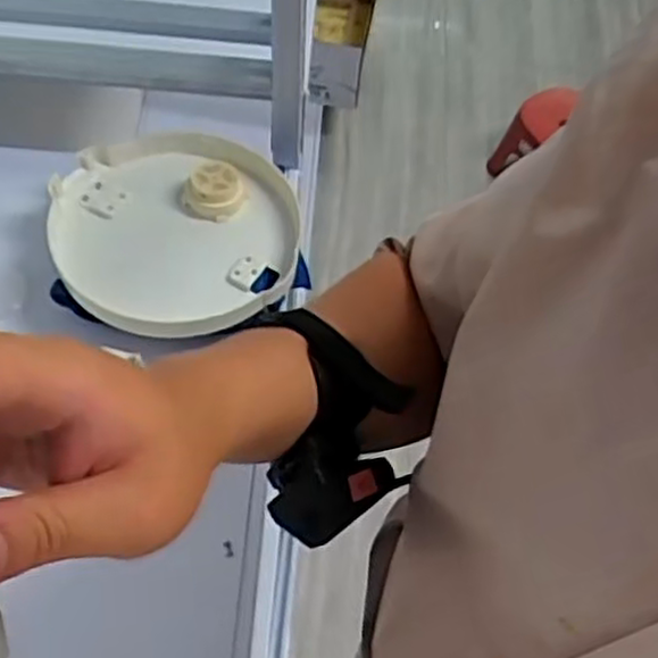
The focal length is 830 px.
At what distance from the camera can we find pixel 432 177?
216.9 centimetres

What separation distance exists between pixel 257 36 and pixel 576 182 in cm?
53.0

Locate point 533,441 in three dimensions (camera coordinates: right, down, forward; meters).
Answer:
(0.074, 0.041, 0.298)

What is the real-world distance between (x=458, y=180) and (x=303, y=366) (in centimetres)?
192.2

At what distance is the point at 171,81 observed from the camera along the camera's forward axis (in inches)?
31.08

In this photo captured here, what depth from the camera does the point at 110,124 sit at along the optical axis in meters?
0.883

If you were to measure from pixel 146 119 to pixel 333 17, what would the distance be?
4.058 feet

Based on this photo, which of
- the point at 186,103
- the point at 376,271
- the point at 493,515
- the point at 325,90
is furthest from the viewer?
the point at 325,90

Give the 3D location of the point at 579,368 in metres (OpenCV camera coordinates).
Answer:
(0.087, 0.014, 0.289)

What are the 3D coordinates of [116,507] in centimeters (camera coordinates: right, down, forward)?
(-6.5, 5.4, 25.2)

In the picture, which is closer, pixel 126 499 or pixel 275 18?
pixel 126 499

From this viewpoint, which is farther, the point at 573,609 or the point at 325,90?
the point at 325,90

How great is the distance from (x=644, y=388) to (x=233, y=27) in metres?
0.612

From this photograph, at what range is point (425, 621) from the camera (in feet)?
1.230

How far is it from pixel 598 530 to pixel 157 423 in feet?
0.480

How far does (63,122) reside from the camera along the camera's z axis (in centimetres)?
86.0

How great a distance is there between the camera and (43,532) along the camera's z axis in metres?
0.239

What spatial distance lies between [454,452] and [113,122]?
654 millimetres

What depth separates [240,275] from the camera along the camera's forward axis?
0.700 metres

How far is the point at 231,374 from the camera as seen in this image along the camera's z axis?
0.330 metres

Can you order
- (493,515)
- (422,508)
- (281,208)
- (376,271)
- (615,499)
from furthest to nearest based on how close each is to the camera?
(281,208), (376,271), (422,508), (493,515), (615,499)

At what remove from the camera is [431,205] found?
7.119 ft

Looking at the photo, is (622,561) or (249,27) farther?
(249,27)
